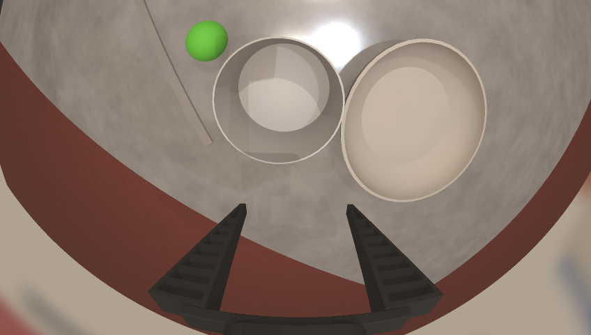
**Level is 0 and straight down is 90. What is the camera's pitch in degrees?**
59°

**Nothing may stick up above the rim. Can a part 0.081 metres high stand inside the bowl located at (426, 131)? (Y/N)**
N

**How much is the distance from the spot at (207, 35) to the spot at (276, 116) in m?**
0.105 metres

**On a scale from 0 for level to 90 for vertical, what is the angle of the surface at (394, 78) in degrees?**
0°

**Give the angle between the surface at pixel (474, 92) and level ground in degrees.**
69°

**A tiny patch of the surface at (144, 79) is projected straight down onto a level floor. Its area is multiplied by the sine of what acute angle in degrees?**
90°

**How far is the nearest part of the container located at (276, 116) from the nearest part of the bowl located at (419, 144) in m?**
0.006 metres

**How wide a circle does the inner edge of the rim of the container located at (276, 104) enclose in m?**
0.092 metres

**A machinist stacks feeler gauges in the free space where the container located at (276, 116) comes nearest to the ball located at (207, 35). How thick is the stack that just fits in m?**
0.021 metres

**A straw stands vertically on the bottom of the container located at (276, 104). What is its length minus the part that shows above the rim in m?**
0.064 metres

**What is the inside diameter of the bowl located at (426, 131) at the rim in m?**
0.165 metres

